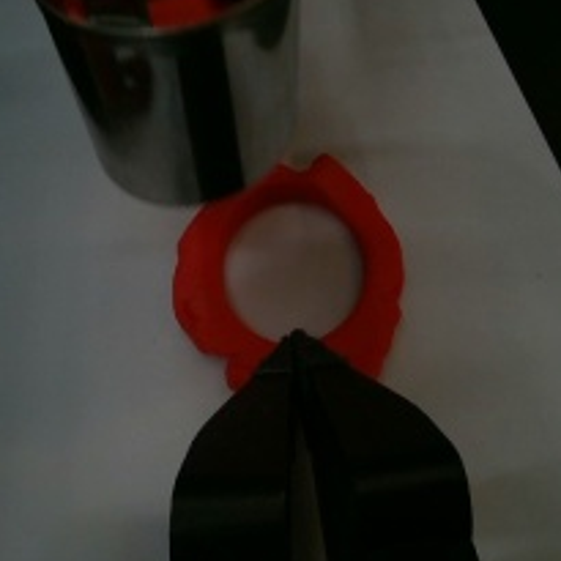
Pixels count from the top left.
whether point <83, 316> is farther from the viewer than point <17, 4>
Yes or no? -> No
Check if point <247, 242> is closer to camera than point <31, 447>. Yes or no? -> No
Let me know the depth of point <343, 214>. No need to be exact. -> 165 millimeters
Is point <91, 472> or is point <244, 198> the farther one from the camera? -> Point <244, 198>
